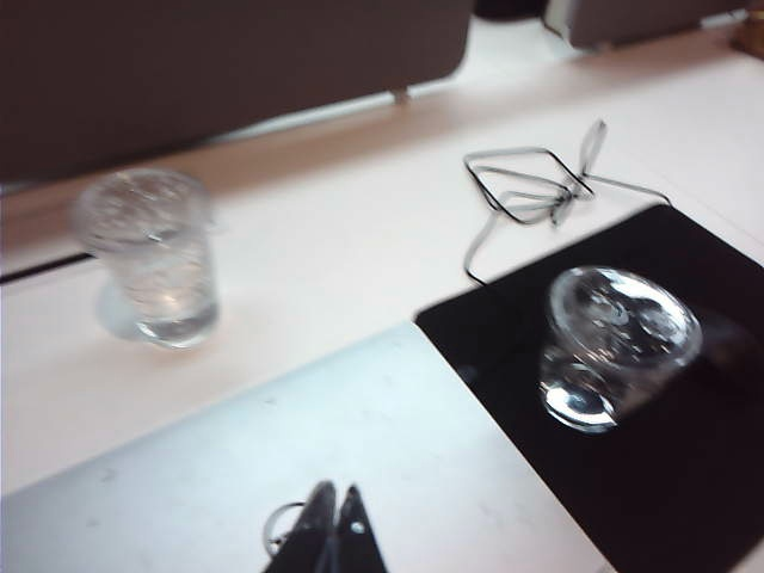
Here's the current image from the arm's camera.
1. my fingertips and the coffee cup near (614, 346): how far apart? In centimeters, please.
30.0 cm
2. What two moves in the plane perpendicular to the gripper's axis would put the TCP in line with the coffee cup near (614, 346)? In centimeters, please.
15.1 cm right, then 12.5 cm down
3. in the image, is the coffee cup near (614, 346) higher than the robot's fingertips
yes
